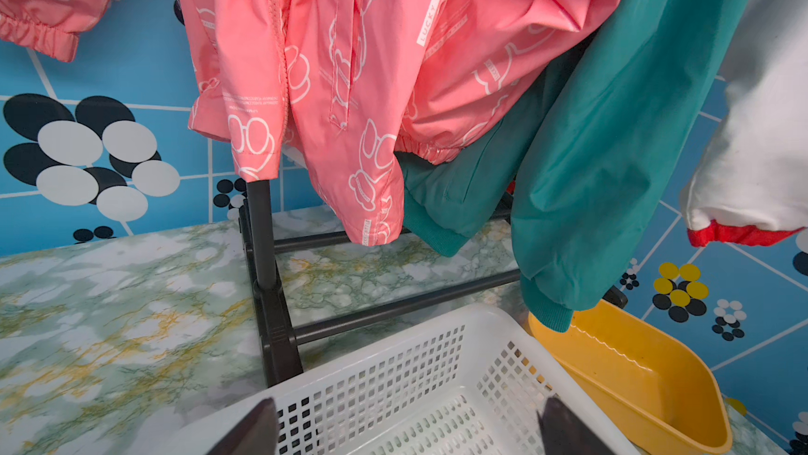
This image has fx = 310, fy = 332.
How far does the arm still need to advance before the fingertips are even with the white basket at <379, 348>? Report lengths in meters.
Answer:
0.167 m.
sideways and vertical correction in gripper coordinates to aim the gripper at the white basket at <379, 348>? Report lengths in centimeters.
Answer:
Go 2.3 cm to the left and 14.3 cm down.
